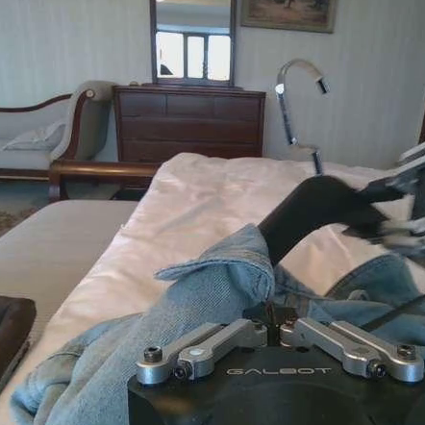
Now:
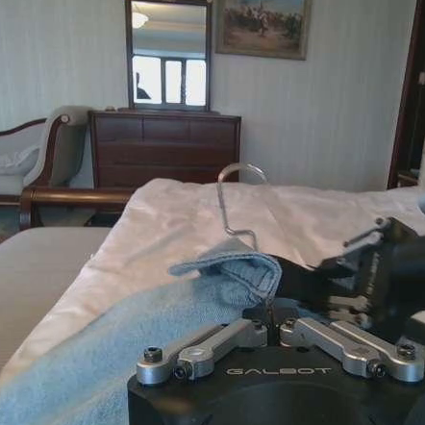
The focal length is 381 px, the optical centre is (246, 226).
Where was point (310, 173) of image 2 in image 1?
[334, 151]
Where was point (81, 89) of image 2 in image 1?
[105, 64]
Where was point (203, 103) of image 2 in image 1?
[227, 78]
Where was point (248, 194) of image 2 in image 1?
[275, 169]
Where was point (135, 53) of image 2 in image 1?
[158, 29]
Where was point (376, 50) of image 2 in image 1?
[408, 22]
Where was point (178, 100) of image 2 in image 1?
[200, 76]
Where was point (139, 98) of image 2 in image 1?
[162, 74]
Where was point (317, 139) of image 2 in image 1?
[343, 116]
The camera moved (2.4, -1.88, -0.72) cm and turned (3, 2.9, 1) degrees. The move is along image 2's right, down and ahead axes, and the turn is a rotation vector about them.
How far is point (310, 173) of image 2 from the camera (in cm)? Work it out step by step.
Match in image 1: (334, 151)
Lens distortion: small
With the camera's turn undone = (334, 151) rotated by (-3, -2.9, -1) degrees = (312, 171)
Disparity in x = 312 − 310 = 2 px, too small to triangulate
Estimated depth ≈ 360.7 cm
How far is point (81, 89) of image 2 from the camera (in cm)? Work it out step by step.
Match in image 1: (105, 64)
Lens distortion: small
With the camera's turn undone = (105, 64) rotated by (-3, -2.9, -1) degrees = (83, 87)
Disparity in x = 83 − 81 = 2 px, too small to triangulate
Estimated depth ≈ 313.1 cm
